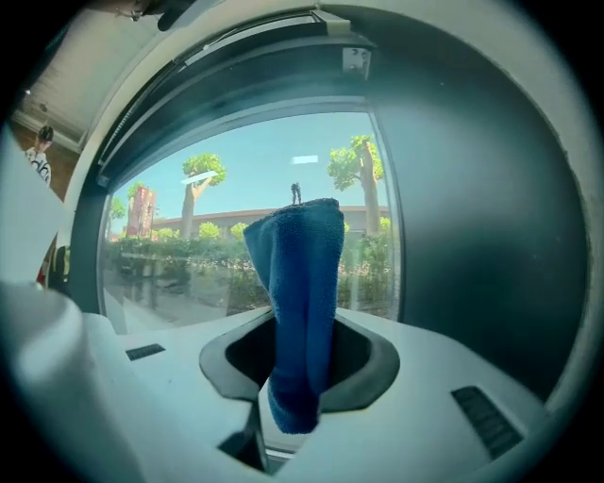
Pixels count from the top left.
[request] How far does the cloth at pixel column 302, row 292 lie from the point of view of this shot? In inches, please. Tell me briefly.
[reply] Maybe 3.1 in.
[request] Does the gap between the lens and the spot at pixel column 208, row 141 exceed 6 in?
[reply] yes
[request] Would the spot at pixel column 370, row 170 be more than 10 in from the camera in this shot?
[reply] no
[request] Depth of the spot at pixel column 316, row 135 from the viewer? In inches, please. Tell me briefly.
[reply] Looks like 6.7 in.
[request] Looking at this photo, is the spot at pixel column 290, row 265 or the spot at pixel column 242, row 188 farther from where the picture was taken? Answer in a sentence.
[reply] I think the spot at pixel column 242, row 188.
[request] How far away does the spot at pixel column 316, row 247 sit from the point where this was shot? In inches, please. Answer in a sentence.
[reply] That's 3.3 in.
